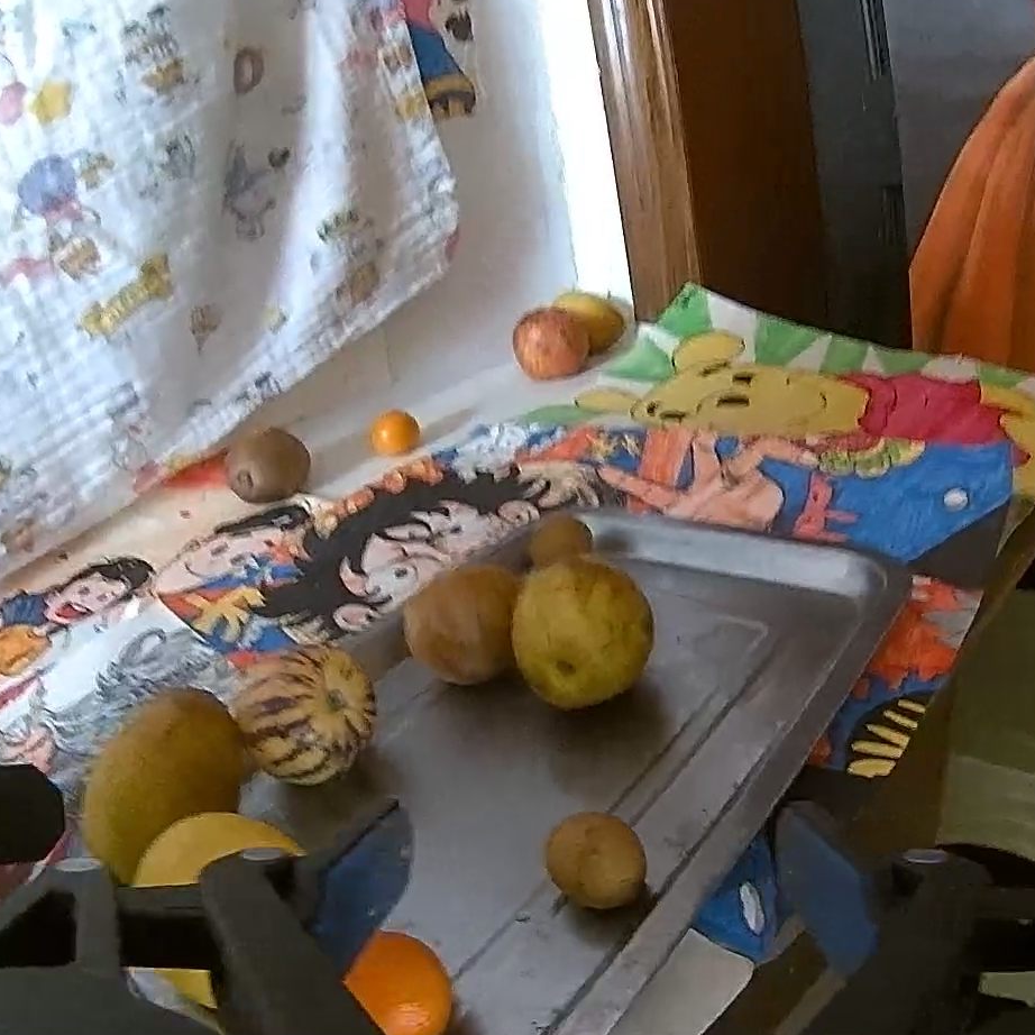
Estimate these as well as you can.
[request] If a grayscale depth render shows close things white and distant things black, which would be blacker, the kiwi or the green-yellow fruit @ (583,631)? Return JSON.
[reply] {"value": "the kiwi"}
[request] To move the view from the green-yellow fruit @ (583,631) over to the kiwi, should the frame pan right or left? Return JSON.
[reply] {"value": "left"}
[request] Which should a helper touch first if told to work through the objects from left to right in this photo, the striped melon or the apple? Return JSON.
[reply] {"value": "the striped melon"}
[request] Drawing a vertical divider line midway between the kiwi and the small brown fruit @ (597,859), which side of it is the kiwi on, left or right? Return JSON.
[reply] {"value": "left"}
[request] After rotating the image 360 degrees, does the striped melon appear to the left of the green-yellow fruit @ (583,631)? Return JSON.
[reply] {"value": "yes"}
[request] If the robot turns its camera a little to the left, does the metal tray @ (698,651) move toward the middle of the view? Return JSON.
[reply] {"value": "no"}
